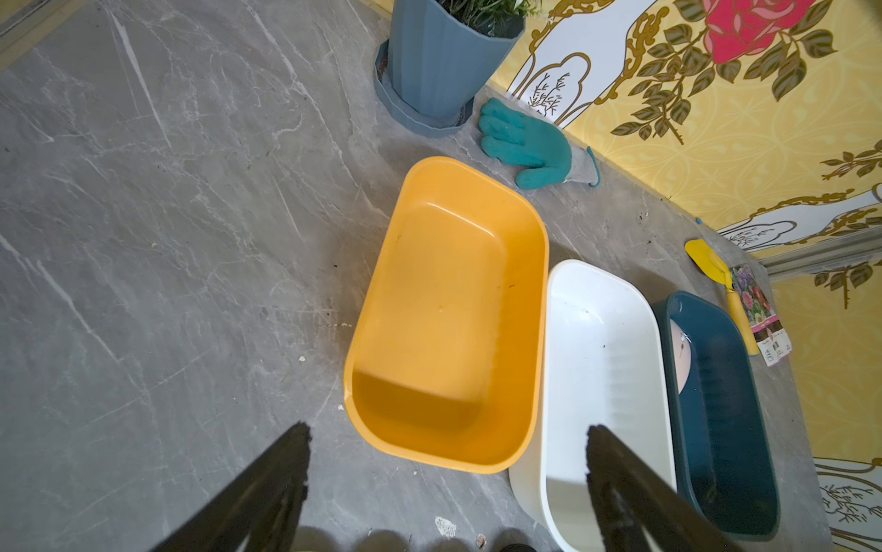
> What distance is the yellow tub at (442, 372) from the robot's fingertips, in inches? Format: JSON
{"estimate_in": 8.2}
